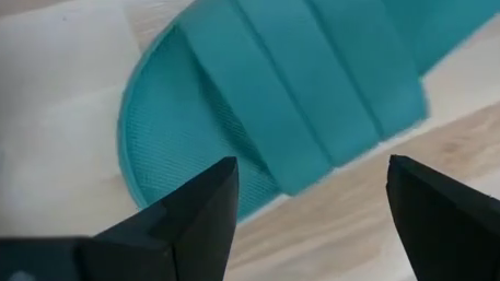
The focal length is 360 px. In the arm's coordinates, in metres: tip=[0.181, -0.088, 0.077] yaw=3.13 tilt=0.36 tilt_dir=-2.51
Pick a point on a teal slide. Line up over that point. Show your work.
Teal slide: at (275, 83)
Spot straight below the gripper: (271, 136)
Offset right in the image: about 0.002 m
Offset up in the image: about 0.024 m
Image right, in the arm's axes = (cos(yaw), sin(yaw)) = (cos(3.13), sin(3.13)) = (-1.000, 0.012)
Image up, in the arm's axes = (-sin(yaw), cos(yaw)) = (-0.012, -1.000)
Move = offset right * image right + offset up * image up = 0.002 * (-1.000, 0.012) + 0.024 * (-0.012, -1.000) = (-0.002, -0.024) m
Target = tip + move = (0.181, -0.088) + (-0.002, -0.024) = (0.179, -0.112) m
Length of the move = sqrt((-0.002)^2 + (-0.024)^2) = 0.024 m
Lined up already (within 0.02 m)? 0.024 >= 0.02, so no
